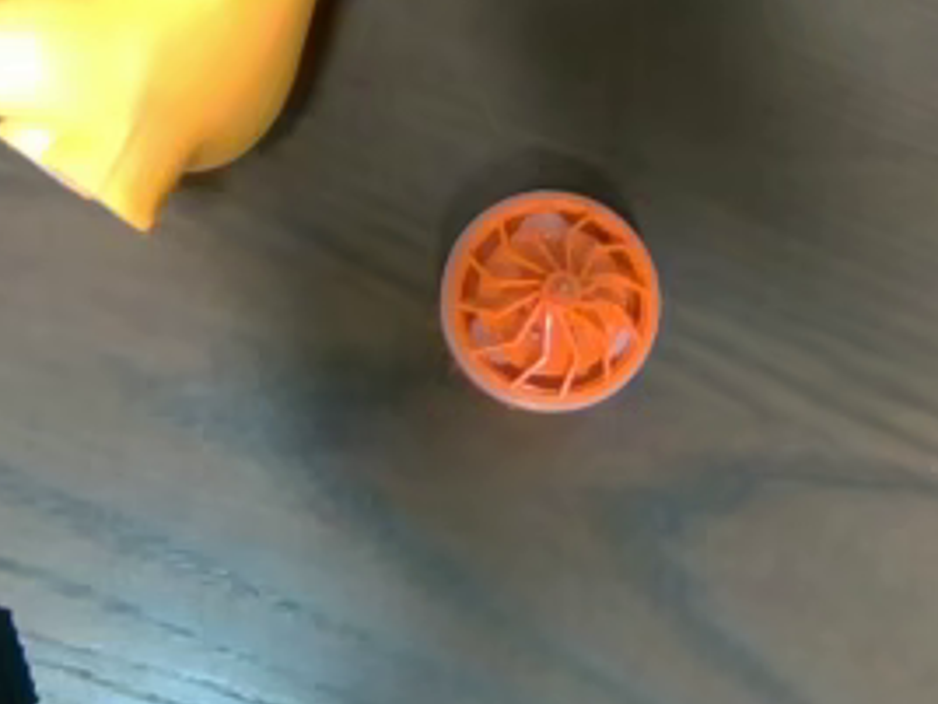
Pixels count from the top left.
Horizontal position check: is the orange disc right or left of the orange toy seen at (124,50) in the image? Answer: Right
Given a maximum jaw aperture of 0.08 m, is the orange disc too wide to be grasped between the jaws? True or false? Answer: False
quick one: in the image, would the orange toy go down or up to get to the orange disc? Answer: Down
